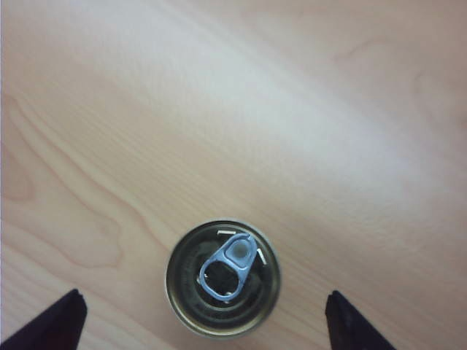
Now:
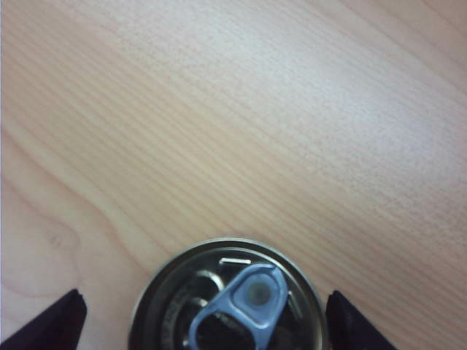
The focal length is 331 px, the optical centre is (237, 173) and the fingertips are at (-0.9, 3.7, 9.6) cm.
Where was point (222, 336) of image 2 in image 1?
[219, 275]
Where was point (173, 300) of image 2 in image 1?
[188, 254]
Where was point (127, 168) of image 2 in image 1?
[154, 182]
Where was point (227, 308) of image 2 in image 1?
[222, 259]
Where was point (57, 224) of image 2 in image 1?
[105, 218]
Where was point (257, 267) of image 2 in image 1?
[239, 235]
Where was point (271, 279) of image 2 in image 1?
[247, 242]
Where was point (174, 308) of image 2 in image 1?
[188, 258]
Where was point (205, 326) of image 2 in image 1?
[209, 269]
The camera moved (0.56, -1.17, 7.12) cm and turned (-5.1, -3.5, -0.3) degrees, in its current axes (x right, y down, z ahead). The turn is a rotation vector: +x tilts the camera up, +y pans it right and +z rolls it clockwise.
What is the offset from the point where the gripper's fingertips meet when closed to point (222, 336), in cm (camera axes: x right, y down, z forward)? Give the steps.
Same point in image 1: (219, 275)
Lens distortion: small
Without the rotation = (219, 275) rotated by (5.1, 3.5, 0.3) degrees = (239, 243)
Disparity in y = 243 − 336 = -93 px
Pixels from centre = 243 − 173 = 70 px
Depth = (focal length × move down − pixels from centre × move ahead) / disparity = (331 × (-1.17) − 70 × 7.12) / (-93) = (-387.27 − 498.4) / (-93) = -885.67 / (-93) = 9.5 cm
Right of the camera = (x − centre x) × depth / focal length = (222 − 237) × 9.5 / 331 = -0.4 cm
Down from the camera = (y − centre y) × depth / focal length = (336 − 173) × 9.5 / 331 = 4.7 cm
Offset = (right, down, depth) − fingertips = (-0.4, 4.7, 9.5) − (-0.9, 3.7, 9.6) = (0.5, 1.0, -0.1) cm
Is that point where the fingertips would close? yes
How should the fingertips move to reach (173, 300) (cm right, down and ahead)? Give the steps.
Same point in image 1: (188, 254)
Lens distortion: small
Without the rotation = (188, 254) rotated by (5.1, 3.5, 0.3) degrees = (209, 223)
Disparity in y = 223 − 300 = -77 px
Pixels from centre = 223 − 173 = 50 px
Depth = (focal length × move down − pixels from centre × move ahead) / disparity = (331 × (-1.17) − 50 × 7.12) / (-77) = (-387.27 − 356) / (-77) = -743.27 / (-77) = 9.7 cm
Right of the camera = (x − centre x) × depth / focal length = (173 − 237) × 9.7 / 331 = -1.9 cm
Down from the camera = (y − centre y) × depth / focal length = (300 − 173) × 9.7 / 331 = 3.7 cm
Offset = (right, down, depth) − fingertips = (-1.9, 3.7, 9.7) − (-0.9, 3.7, 9.6) = (-1.0, 0.0, 0.1) cm
Is that point where the fingertips would close? yes
